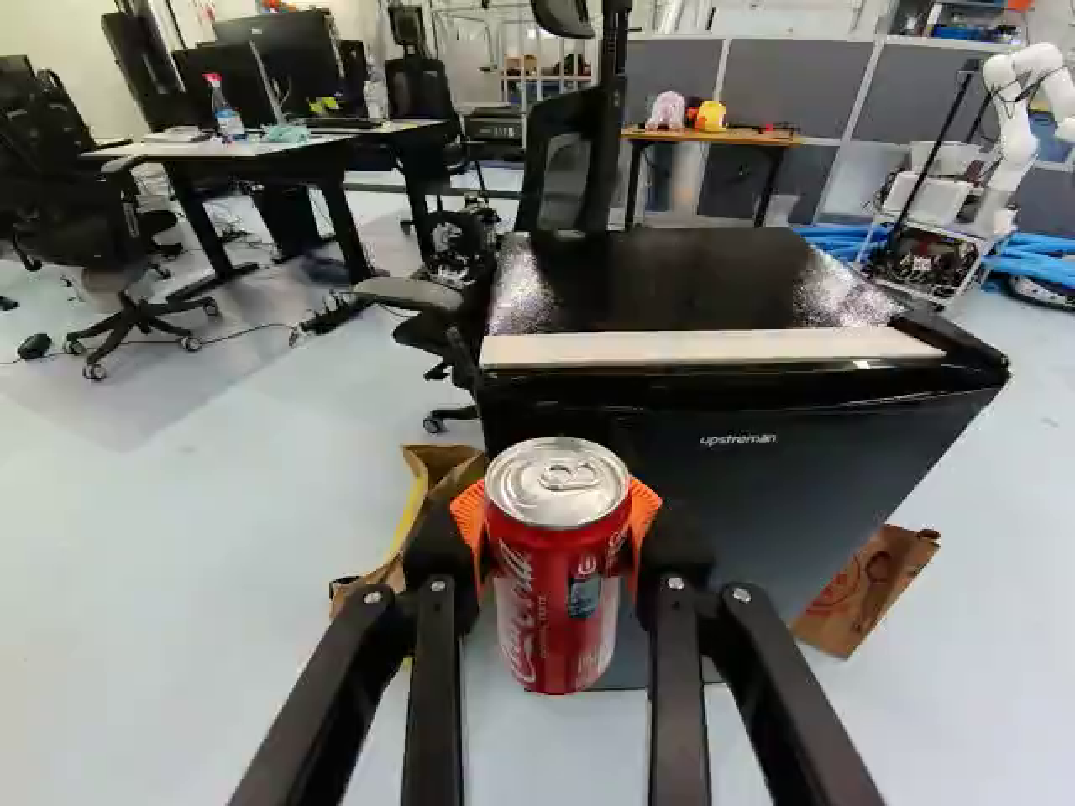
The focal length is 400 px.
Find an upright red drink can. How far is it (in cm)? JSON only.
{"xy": [556, 588], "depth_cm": 15.1}
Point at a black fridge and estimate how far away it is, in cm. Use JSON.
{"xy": [748, 487], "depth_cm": 41.8}
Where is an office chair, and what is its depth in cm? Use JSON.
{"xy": [573, 160], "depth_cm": 75.9}
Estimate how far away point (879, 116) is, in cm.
242.9
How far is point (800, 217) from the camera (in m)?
2.925
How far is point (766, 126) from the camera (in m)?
2.602
